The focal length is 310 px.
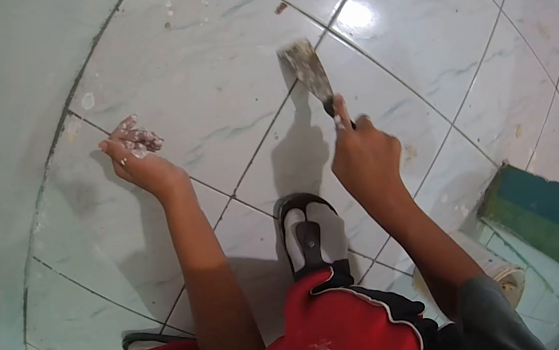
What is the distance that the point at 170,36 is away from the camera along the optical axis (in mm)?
395

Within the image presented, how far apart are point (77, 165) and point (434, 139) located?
2.000 ft

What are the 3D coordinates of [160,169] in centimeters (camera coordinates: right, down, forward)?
(-13.5, -0.5, 33.8)

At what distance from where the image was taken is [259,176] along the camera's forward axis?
1.562 ft

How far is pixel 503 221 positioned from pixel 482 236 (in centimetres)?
12.4

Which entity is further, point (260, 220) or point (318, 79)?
point (260, 220)

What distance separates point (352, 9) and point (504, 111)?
40.9 centimetres

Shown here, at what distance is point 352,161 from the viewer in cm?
34.7

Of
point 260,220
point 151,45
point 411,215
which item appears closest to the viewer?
point 411,215

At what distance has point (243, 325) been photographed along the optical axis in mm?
335

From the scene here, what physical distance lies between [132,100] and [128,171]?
0.14 metres

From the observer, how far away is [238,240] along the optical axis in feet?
1.64

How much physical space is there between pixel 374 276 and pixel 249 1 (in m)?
0.54

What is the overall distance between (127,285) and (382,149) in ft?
1.55

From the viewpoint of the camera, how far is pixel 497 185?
555 millimetres

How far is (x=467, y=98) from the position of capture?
51.1cm

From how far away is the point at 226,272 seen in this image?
0.35 meters

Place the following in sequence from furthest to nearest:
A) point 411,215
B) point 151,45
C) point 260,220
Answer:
point 260,220 → point 151,45 → point 411,215

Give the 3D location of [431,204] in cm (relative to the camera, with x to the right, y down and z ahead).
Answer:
(29.6, 6.0, 55.8)

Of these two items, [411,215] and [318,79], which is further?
[318,79]

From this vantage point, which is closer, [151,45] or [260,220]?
[151,45]

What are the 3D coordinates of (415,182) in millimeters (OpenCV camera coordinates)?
(249, 15, 534)

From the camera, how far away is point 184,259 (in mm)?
332
